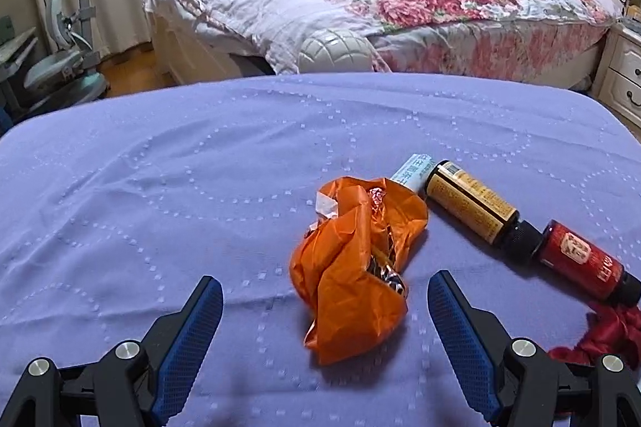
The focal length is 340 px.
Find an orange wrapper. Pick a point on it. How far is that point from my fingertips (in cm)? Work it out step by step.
Where the fingertips would meet: at (324, 282), depth ≈ 13.1 cm
Orange wrapper: at (345, 270), depth ≈ 11.7 cm
Ahead = object depth − fingertip depth = 11.7 − 13.1 = -1.4 cm
Right of the fingertips ≈ 0.8 cm
Down from the fingertips ≈ -0.8 cm
Straight-line distance = √(ahead² + right² + down²) = √((-1.4)² + 0.8² + (-0.8)²) = 1.8 cm
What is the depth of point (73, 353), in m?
0.12
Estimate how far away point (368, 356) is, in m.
0.13
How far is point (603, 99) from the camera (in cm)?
123.1
